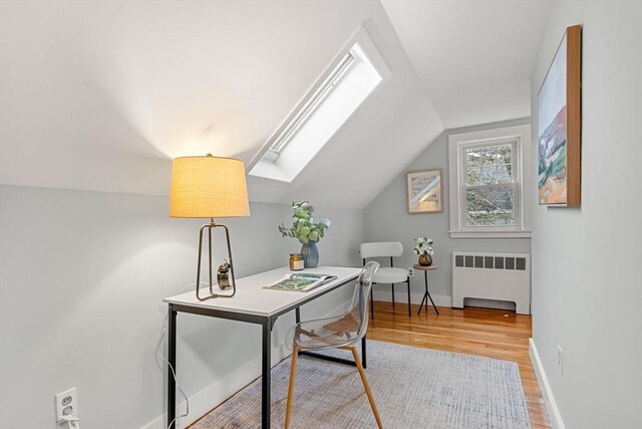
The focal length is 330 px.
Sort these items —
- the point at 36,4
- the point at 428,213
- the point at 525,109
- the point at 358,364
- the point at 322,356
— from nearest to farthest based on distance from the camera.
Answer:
1. the point at 36,4
2. the point at 358,364
3. the point at 322,356
4. the point at 525,109
5. the point at 428,213

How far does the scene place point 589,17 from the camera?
3.70 feet

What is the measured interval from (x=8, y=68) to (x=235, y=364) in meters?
1.80

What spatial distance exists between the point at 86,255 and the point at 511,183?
386 cm

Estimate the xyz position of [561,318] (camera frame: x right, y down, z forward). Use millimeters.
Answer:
(1116, 485, 1554)

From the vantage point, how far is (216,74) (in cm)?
138

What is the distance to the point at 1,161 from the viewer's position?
105 centimetres

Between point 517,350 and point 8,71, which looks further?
point 517,350

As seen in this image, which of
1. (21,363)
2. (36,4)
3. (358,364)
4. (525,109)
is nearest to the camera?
(36,4)

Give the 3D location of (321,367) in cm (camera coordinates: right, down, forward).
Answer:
(0, 109, 238)

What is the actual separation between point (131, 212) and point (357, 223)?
9.83ft

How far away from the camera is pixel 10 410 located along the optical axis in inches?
44.3

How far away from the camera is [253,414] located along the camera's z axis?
5.98ft

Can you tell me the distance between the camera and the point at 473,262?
3764 millimetres

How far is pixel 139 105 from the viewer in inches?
49.5

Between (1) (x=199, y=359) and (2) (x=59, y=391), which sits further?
(1) (x=199, y=359)

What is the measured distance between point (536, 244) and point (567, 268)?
89cm

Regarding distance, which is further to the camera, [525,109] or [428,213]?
[428,213]

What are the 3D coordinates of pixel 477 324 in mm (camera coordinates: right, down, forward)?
(1549, 1079, 3299)

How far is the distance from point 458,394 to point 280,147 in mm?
1999

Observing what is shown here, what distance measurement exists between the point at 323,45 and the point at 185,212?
1013 mm

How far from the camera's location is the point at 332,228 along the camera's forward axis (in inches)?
138

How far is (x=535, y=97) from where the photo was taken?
88.5 inches
